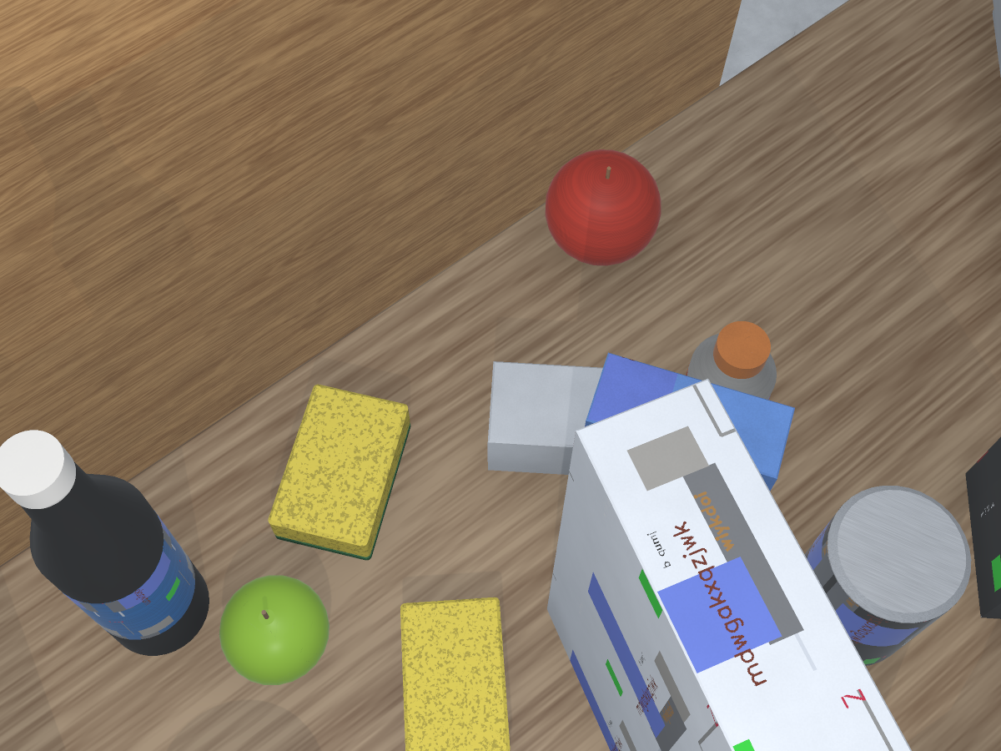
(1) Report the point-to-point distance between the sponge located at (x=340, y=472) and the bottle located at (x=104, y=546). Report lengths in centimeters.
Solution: 18.2cm
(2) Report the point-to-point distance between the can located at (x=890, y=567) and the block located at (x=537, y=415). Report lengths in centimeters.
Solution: 21.9cm
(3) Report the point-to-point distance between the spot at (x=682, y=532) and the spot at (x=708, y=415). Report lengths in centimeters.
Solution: 5.1cm
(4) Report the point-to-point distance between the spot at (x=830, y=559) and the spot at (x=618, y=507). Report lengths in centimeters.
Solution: 21.2cm
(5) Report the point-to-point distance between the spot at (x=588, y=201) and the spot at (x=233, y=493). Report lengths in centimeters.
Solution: 28.7cm
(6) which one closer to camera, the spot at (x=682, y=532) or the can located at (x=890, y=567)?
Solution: the spot at (x=682, y=532)
